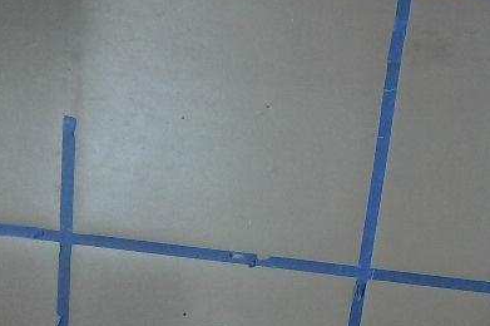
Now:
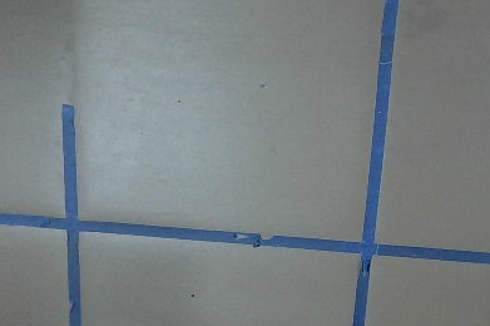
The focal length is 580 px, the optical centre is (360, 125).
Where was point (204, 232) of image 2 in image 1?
[200, 250]
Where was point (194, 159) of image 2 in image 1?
[195, 177]
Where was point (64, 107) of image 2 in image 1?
[66, 118]
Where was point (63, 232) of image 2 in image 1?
[56, 245]
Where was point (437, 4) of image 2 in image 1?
[444, 35]
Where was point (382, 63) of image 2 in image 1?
[387, 90]
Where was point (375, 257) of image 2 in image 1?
[370, 282]
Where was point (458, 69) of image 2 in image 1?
[460, 99]
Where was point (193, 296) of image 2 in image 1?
[185, 315]
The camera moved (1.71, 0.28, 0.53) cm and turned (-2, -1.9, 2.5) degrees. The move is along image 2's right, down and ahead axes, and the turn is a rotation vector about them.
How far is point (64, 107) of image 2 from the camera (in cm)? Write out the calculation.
In image 1: (66, 118)
Lens distortion: small
Without the rotation = (66, 118) rotated by (2, 1.9, -2.5) degrees = (89, 110)
Parallax in x = 89 - 64 = 25 px
Pixels from centre = 89 - 360 = -271 px
Depth = (focal length × move right - pixels from centre × move ahead) / parallax = (580 × 1.71 - (-271) × 0.53) / 25 = (991.8 - (-143.63)) / 25 = 1135.43 / 25 = 45.4 cm
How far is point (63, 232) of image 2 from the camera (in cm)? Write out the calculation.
In image 1: (56, 245)
Lens distortion: small
Without the rotation = (56, 245) rotated by (2, 1.9, -2.5) degrees = (87, 235)
Parallax in x = 87 - 63 = 24 px
Pixels from centre = 87 - 360 = -273 px
Depth = (focal length × move right - pixels from centre × move ahead) / parallax = (580 × 1.71 - (-273) × 0.53) / 24 = (991.8 - (-144.69)) / 24 = 1136.49 / 24 = 47.4 cm
